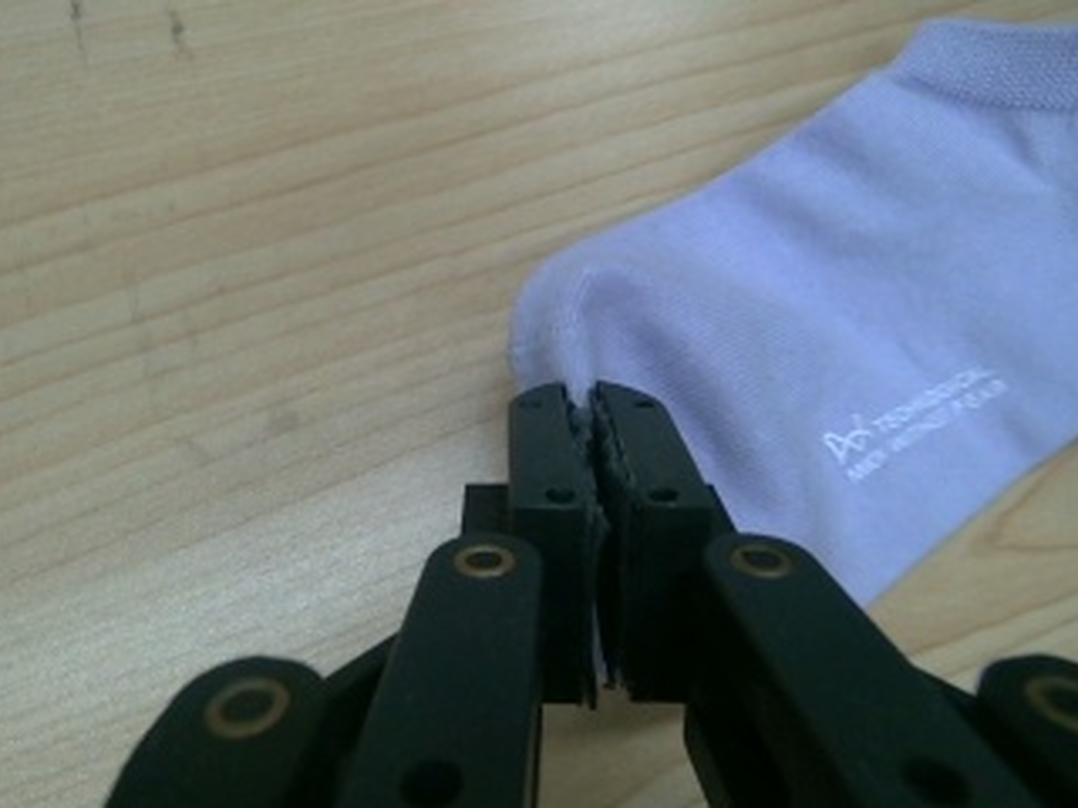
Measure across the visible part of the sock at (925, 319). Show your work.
Real span: about 8.4 cm
Endpoints: (804, 125), (1022, 474)
Span in pixels = sqrt((1022 - 804)^2 + (474 - 125)^2) = 411 px
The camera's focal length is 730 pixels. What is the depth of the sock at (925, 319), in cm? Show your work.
Distance = focal length * real span / span in pixels = 730 * 8.4 / 411 = 14.9 cm
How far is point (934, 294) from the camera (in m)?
0.15
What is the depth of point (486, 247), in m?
0.15
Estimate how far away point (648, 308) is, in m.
0.12
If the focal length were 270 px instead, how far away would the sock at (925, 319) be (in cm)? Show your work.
Distance = focal length * real span / span in pixels = 270 * 8.4 / 411 = 5.5 cm
